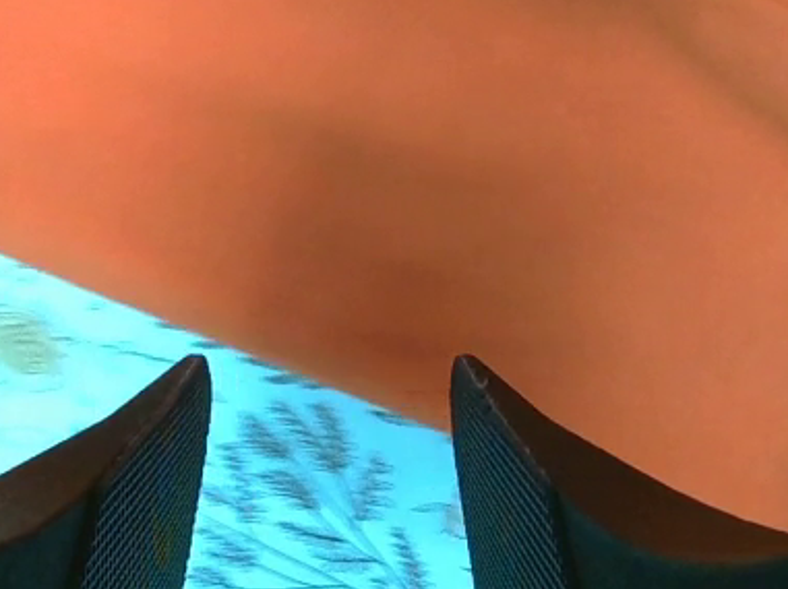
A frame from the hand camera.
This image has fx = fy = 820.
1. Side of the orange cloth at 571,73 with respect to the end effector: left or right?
right
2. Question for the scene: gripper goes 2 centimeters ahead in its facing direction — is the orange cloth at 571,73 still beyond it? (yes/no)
yes
